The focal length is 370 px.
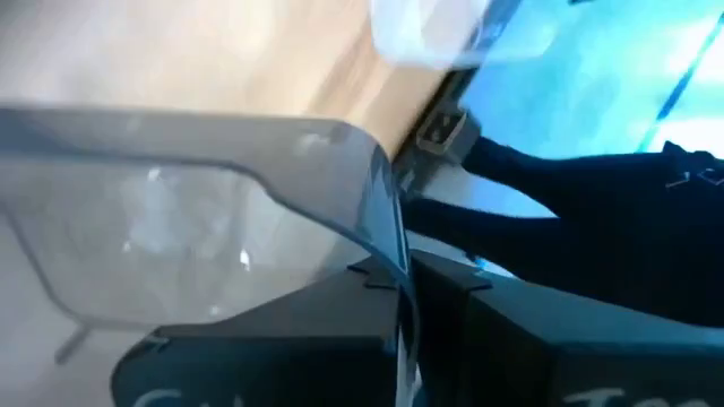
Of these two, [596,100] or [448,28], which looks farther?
[596,100]

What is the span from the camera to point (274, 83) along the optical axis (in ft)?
1.00

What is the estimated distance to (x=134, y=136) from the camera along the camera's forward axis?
0.887 ft

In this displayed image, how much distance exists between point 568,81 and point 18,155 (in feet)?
5.62

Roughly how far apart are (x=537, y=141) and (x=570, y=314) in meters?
1.63

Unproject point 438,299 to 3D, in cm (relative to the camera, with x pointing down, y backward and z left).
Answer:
(1.8, -7.3, -1.5)

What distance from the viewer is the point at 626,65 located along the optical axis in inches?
63.56

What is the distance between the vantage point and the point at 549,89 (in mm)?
1457

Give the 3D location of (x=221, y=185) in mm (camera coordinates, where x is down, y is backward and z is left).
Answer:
(-17, -297, 117)

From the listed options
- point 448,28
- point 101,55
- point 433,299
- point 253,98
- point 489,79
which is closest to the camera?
point 433,299

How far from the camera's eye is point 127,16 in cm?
24.8

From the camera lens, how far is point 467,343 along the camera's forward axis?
6.2 cm

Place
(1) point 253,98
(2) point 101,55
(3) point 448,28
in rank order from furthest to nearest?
1. (3) point 448,28
2. (1) point 253,98
3. (2) point 101,55

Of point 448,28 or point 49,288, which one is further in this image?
point 448,28

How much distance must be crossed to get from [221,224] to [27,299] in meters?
0.14

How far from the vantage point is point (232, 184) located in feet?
0.98

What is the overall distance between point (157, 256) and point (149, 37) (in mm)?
165

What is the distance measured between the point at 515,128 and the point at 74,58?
1439mm

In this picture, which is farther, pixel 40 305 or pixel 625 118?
pixel 625 118

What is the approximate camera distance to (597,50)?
1.51 metres

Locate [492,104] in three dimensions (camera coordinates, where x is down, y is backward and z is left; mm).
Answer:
(-377, -1351, -471)

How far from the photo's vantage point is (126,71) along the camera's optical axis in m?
0.26

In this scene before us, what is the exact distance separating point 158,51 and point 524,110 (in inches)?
56.04
